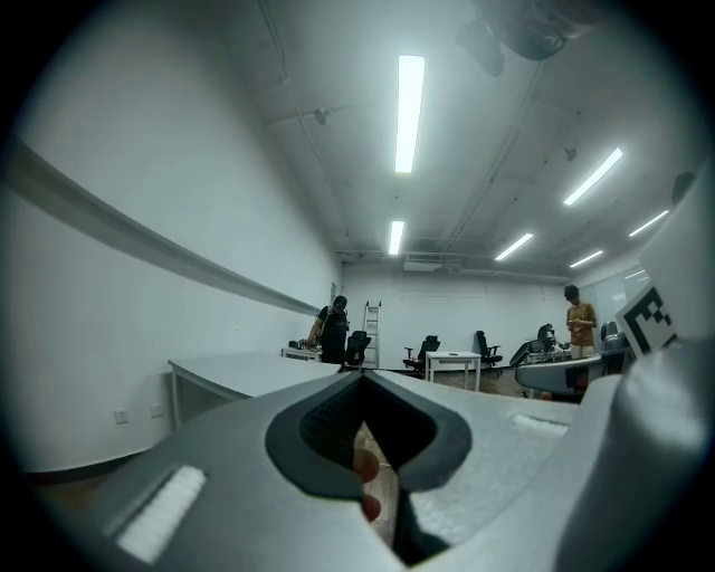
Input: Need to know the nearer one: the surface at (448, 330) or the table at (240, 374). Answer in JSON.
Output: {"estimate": "table at (240, 374)"}
